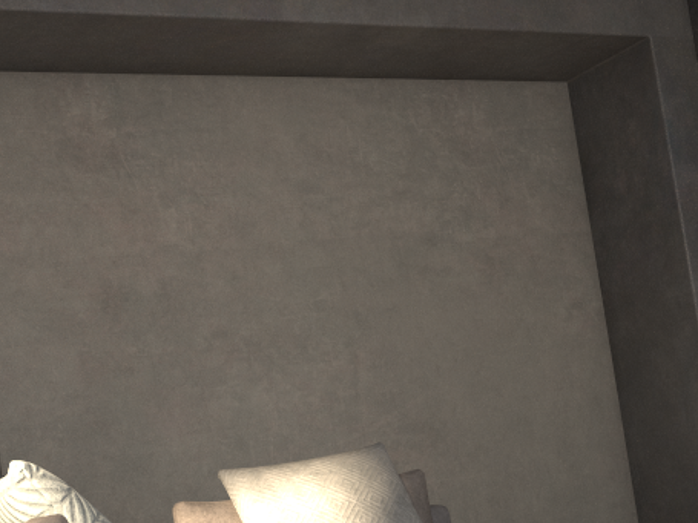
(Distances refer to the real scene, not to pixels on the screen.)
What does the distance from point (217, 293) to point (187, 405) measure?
0.57m

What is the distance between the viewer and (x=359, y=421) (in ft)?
22.1

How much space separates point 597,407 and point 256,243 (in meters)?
2.16

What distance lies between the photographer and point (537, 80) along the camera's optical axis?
767cm

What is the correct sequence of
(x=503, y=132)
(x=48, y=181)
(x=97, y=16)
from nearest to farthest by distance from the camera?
1. (x=97, y=16)
2. (x=48, y=181)
3. (x=503, y=132)

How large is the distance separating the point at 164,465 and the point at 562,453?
224 centimetres

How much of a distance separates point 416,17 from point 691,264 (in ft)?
6.28

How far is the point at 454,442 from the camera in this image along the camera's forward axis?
696 cm

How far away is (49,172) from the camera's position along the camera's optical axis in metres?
6.29

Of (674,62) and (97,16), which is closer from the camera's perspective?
(97,16)

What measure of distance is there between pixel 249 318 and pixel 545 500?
191 cm

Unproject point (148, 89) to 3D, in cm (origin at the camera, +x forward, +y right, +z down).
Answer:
(660, -96, -82)

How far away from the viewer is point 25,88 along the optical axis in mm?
6327

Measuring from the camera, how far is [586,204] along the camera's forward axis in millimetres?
7669

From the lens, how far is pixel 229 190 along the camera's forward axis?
6.68 m

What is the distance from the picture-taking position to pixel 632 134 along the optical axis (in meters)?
7.30

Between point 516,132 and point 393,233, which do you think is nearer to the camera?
point 393,233

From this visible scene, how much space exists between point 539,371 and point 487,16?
6.32 ft

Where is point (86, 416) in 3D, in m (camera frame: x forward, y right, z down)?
(6.12, -1.18, 0.70)

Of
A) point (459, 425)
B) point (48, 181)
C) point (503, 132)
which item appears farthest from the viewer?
point (503, 132)

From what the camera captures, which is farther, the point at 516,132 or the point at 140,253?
the point at 516,132

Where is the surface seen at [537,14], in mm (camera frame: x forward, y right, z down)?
(6826, 944, -1228)

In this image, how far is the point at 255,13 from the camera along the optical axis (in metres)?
6.10
